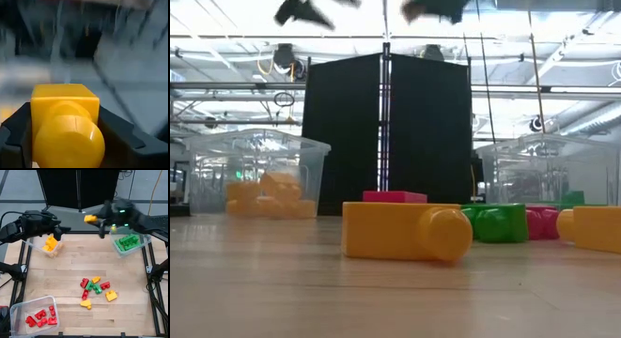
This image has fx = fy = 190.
Please report how much more distance separates the camera from pixel [80, 78] than from pixel [37, 143]. Answer in m. About 2.35 m further away.
How much distance separates the camera from the yellow block seen at [65, 127] in m? It's 0.07 m away.
What's the camera's distance to the round stud seen at [68, 142] in m? Around 0.07 m.
how much behind pixel [165, 88] is pixel [118, 21]
Answer in m. That's about 1.11 m.
i need the depth for pixel [126, 86]
Answer in m. Somewhere near 2.58 m.
depth check: pixel [20, 103] vs pixel [83, 24], which is farther Farther: pixel [83, 24]
